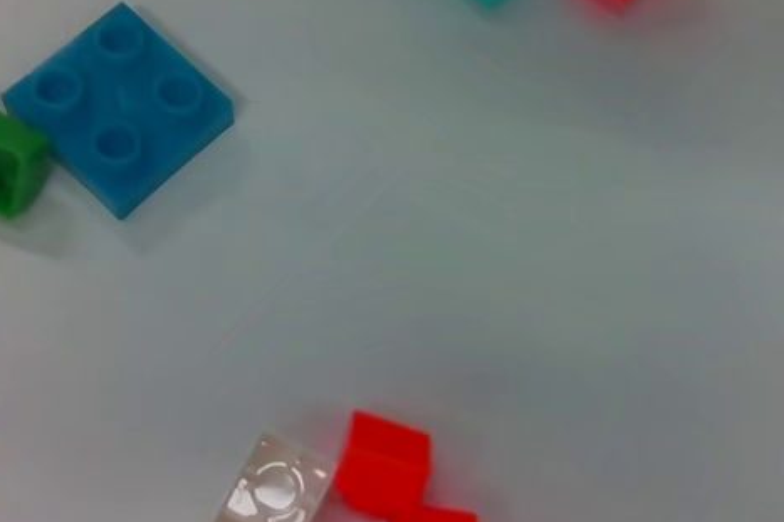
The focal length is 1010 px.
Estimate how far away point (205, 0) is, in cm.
21.7
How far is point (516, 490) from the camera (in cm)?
19.4
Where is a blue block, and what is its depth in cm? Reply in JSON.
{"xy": [125, 108], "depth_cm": 19.5}
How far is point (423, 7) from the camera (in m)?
0.226
